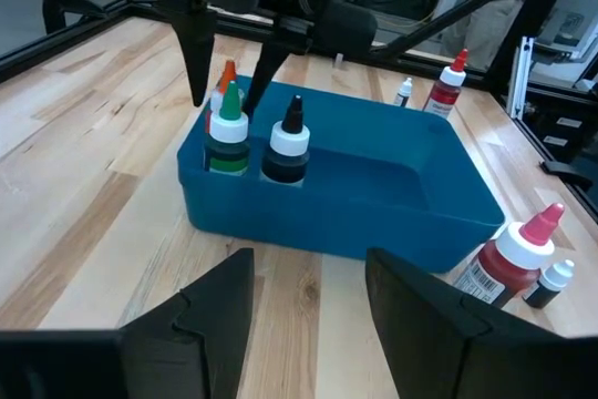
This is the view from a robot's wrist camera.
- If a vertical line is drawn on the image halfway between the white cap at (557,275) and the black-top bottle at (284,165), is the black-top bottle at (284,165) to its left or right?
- left
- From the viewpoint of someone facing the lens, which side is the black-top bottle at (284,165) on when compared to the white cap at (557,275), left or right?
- right
